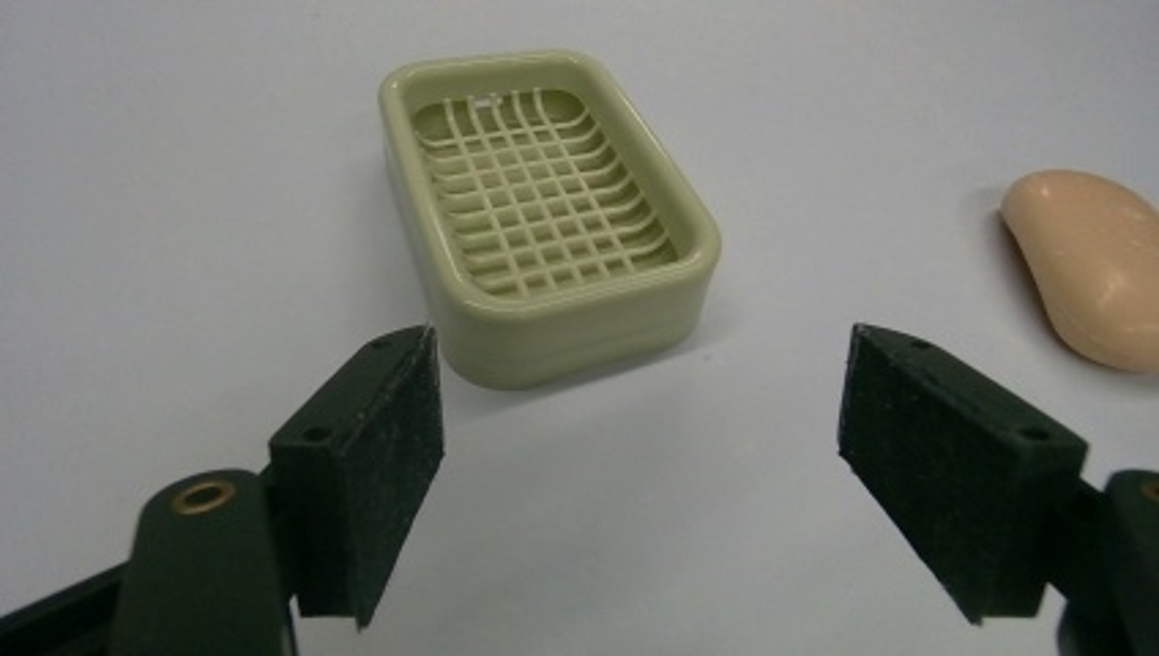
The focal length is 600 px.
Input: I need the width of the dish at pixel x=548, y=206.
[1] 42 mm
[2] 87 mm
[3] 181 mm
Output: 2
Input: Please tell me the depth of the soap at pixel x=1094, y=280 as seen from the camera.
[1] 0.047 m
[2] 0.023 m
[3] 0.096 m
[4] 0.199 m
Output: 4
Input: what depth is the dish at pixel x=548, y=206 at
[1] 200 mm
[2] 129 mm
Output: 1
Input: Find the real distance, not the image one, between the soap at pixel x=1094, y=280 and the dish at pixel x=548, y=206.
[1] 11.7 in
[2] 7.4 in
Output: 2
